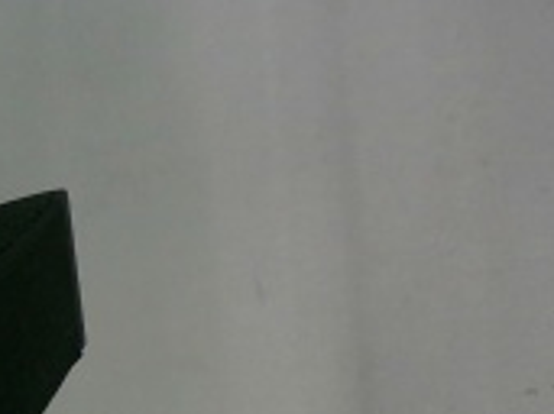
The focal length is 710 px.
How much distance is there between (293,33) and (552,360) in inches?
6.03

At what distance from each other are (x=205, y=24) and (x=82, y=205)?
79 millimetres

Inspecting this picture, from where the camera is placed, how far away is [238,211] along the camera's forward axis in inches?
10.13

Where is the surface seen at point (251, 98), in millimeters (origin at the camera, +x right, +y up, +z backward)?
(-9, 40, -257)

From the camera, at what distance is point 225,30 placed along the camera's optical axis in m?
0.257

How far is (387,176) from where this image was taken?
25.5 centimetres

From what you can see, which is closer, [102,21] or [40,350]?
[40,350]

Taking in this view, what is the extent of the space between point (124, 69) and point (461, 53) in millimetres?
123

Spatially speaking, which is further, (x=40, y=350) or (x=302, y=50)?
(x=302, y=50)

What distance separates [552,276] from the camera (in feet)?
0.830

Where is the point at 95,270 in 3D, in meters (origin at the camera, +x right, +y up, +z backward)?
(-0.064, -0.022, -0.259)

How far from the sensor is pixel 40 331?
0.088 metres

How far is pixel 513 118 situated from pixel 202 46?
0.117 meters

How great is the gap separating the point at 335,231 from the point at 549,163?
0.273ft

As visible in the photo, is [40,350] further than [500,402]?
No

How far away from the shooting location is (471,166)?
0.254 metres

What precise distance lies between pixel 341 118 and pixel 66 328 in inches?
6.89

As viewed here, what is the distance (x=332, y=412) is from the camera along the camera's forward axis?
25.7cm

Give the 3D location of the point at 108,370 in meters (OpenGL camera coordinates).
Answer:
(-0.059, -0.058, -0.259)

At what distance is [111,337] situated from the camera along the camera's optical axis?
259mm

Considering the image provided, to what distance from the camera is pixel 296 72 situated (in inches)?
10.07
